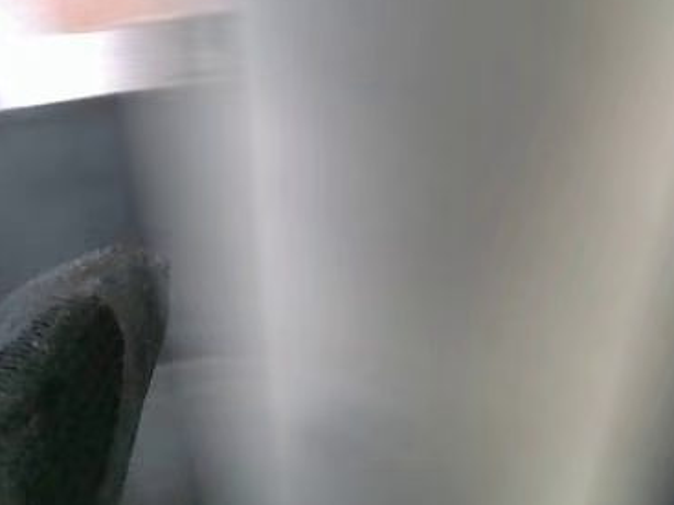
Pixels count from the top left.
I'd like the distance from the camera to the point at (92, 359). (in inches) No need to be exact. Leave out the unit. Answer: 3
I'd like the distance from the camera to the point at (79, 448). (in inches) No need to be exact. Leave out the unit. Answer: 3
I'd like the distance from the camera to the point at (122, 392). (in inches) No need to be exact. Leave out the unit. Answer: 3
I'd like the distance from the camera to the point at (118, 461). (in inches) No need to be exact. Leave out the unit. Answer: 3
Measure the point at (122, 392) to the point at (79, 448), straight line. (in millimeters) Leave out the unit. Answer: 9
